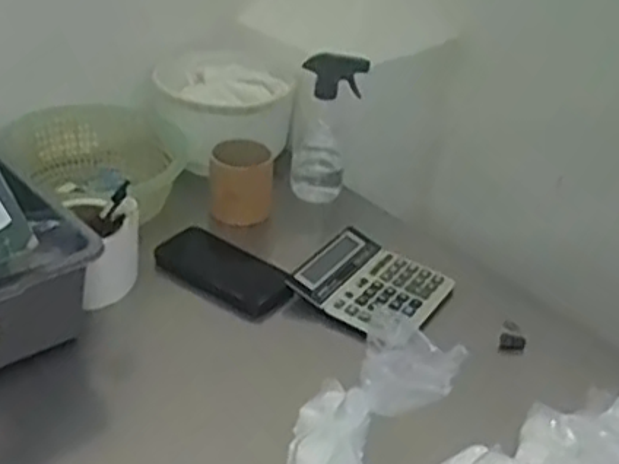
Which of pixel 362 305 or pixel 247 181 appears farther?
pixel 247 181

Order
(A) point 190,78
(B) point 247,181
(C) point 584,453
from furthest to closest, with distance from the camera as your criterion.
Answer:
(A) point 190,78, (B) point 247,181, (C) point 584,453

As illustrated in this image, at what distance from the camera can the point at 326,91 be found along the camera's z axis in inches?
45.18

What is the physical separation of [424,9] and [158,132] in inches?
17.45

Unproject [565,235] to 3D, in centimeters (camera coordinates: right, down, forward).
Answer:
(38.2, 0.5, 125.0)

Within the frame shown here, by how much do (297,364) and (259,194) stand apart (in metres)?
0.262

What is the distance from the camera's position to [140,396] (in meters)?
0.994

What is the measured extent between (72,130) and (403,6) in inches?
21.40

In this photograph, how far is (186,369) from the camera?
1.000 m

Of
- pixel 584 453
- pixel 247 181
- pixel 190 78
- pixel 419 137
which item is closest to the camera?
pixel 584 453

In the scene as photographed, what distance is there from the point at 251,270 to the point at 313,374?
0.490ft

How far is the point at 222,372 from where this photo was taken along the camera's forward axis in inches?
39.03

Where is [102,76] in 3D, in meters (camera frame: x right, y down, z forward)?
(-0.288, -0.216, 1.157)

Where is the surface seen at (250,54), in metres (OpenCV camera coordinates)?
(-0.096, -0.288, 1.353)

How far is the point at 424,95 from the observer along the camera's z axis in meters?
1.351

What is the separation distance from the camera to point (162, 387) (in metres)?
0.998

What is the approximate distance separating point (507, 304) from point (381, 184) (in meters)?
0.387

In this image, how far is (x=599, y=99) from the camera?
0.894 m

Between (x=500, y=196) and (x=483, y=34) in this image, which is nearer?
(x=483, y=34)

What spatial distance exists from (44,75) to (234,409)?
520 millimetres

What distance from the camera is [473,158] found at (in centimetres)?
130.2

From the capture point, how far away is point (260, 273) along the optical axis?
39.47 inches

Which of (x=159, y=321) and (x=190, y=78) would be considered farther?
(x=190, y=78)
